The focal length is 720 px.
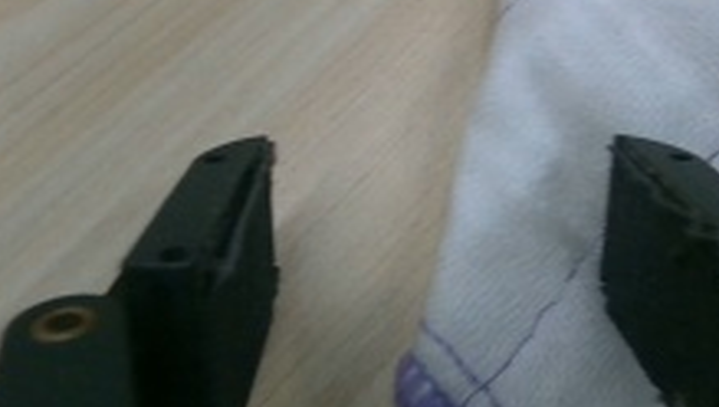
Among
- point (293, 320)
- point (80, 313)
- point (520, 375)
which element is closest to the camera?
point (80, 313)

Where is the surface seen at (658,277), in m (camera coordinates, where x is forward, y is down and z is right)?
(0.083, 0.009, 0.035)

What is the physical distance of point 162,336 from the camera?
7.0 cm

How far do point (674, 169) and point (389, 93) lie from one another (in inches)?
2.18

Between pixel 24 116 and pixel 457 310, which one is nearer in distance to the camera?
pixel 457 310

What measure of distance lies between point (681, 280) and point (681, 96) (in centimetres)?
4.6

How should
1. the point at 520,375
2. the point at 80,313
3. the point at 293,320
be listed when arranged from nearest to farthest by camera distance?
the point at 80,313
the point at 520,375
the point at 293,320

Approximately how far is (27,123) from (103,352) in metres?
0.075

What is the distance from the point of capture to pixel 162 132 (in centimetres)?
12.4

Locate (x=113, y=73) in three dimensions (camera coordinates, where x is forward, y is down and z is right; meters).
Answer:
(0.128, -0.023, -0.044)

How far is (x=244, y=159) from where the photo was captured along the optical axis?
0.299 ft

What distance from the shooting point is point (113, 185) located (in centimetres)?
12.1

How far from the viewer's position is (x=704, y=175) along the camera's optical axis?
0.281 feet

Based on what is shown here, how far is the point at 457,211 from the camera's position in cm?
11.3

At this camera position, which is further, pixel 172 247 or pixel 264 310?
pixel 264 310

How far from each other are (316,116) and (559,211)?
0.152ft

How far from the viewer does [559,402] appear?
0.307ft

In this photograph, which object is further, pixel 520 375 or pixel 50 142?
pixel 50 142

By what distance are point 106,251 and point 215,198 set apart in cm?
4.4

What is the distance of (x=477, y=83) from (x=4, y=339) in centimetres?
8.9

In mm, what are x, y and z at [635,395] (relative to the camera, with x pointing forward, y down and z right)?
(93, 25, 36)

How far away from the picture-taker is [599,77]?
0.372ft

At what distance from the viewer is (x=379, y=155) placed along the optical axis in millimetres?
124
